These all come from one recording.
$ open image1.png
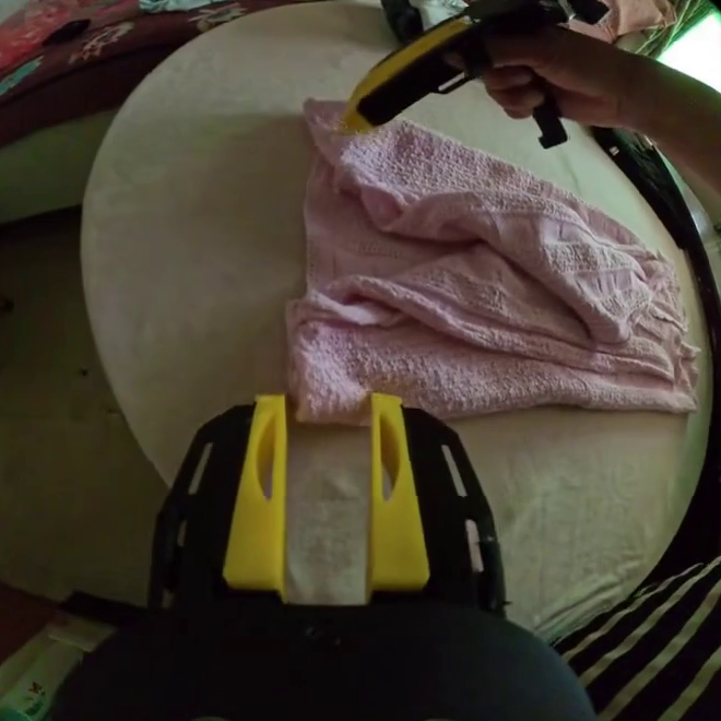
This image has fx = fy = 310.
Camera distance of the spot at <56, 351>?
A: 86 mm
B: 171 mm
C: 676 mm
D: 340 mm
C
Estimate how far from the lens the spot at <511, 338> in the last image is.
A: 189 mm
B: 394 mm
A
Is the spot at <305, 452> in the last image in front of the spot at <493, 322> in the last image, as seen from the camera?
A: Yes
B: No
A
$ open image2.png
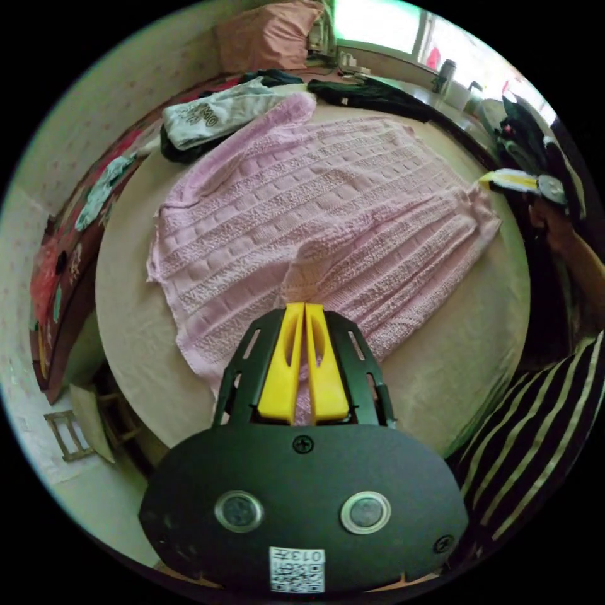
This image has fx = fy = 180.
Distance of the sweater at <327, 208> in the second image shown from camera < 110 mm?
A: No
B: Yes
A
